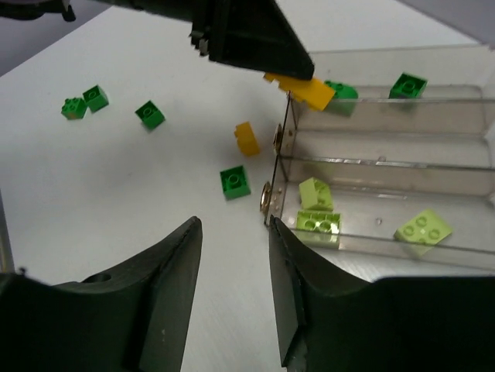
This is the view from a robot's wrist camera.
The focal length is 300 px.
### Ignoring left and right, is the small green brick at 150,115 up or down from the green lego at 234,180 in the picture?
up

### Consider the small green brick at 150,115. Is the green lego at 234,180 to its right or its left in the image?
right

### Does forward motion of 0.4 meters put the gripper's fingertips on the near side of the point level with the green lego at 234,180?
No

